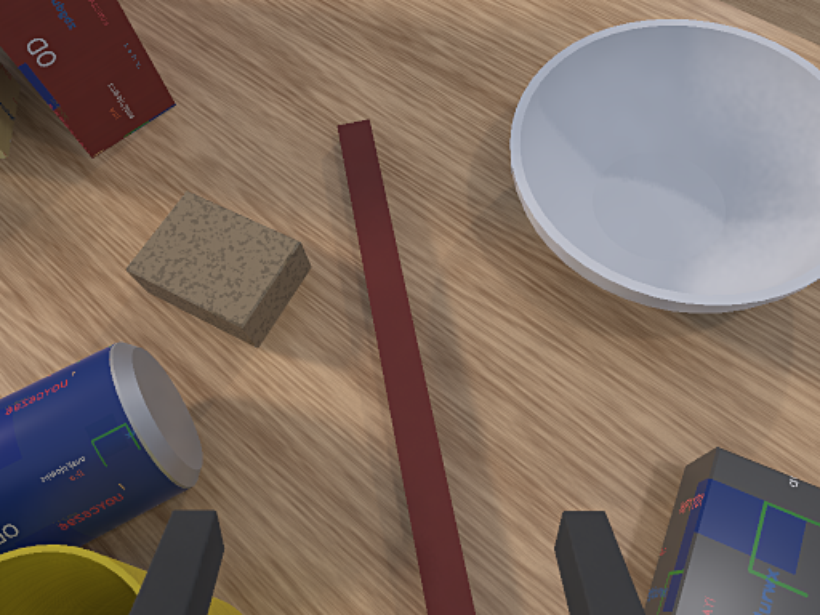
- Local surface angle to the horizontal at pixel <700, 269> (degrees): 30
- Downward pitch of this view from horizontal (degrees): 65
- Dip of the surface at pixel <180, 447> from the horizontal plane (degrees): 90
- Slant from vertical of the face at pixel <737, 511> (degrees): 90
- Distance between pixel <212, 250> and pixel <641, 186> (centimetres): 17.3
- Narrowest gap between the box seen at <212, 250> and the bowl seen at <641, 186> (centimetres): 8.2
